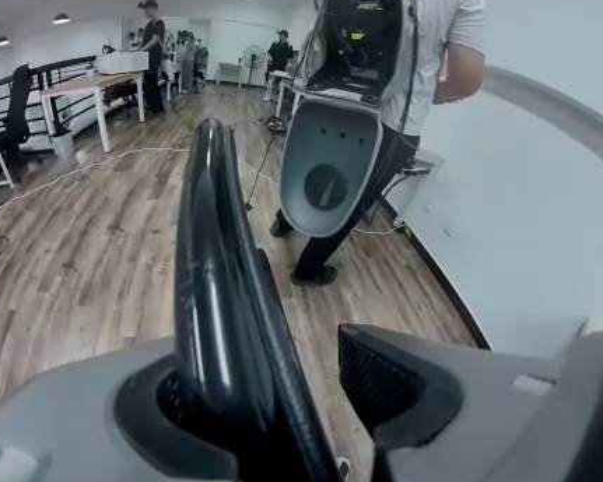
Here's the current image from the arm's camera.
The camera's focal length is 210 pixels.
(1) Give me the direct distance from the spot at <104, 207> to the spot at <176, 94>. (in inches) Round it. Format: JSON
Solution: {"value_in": 185}
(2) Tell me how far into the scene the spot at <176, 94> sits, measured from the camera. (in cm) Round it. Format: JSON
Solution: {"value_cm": 408}
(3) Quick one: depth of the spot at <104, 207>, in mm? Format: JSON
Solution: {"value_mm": 1259}
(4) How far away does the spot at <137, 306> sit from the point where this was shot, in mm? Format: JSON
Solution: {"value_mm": 917}
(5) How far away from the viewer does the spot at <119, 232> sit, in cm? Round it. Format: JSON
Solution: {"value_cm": 117}
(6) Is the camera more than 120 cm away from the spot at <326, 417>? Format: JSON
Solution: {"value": false}
